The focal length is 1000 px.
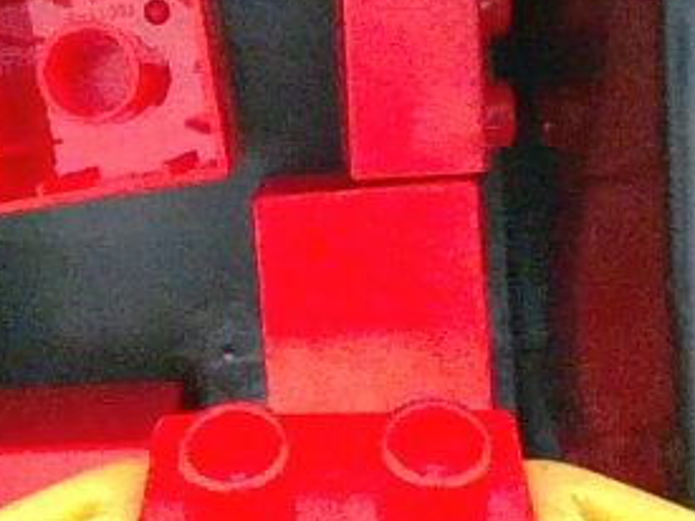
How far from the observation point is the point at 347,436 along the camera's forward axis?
78mm

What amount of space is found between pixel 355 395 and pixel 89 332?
0.176 ft

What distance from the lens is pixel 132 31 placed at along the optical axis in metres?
0.134

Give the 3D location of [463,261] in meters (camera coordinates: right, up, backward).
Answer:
(0.016, 0.000, -0.142)

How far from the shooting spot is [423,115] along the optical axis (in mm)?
138

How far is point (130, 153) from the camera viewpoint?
0.450ft

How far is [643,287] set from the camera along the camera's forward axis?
0.108 meters

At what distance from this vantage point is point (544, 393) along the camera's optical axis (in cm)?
16.4

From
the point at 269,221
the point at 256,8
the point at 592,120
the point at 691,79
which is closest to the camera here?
the point at 691,79

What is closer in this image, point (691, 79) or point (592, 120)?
point (691, 79)

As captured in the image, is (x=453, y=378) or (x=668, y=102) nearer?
(x=668, y=102)

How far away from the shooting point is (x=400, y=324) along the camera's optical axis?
0.143m

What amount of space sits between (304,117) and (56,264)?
0.161 feet

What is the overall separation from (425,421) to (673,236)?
37 mm

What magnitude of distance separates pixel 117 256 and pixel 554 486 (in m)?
0.103

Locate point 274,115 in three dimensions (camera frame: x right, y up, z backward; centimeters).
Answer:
(-1.2, 2.5, -16.7)

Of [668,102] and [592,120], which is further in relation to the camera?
[592,120]

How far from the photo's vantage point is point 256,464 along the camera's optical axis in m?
0.072

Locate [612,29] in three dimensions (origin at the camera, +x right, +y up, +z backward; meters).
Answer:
(0.029, 0.026, -0.108)

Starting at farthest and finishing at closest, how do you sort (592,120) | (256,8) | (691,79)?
(256,8), (592,120), (691,79)

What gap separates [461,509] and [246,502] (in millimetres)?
15

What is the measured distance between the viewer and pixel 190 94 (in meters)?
0.136
